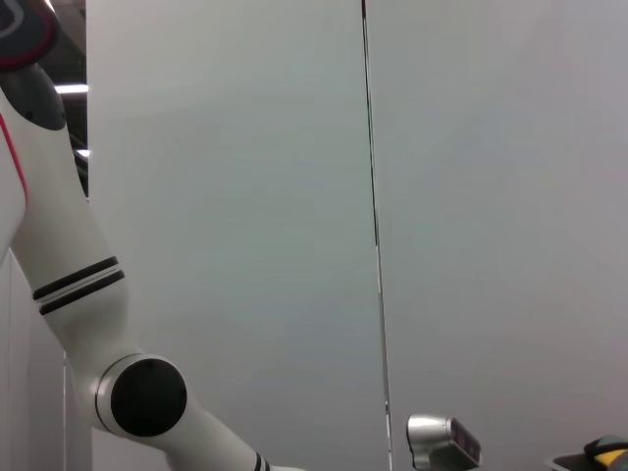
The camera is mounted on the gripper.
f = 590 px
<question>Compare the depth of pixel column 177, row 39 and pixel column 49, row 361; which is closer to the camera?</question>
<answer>Pixel column 177, row 39.</answer>
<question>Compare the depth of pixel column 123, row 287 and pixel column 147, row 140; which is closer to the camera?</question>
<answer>Pixel column 123, row 287.</answer>
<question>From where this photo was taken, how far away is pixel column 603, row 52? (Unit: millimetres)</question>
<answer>795 millimeters.</answer>
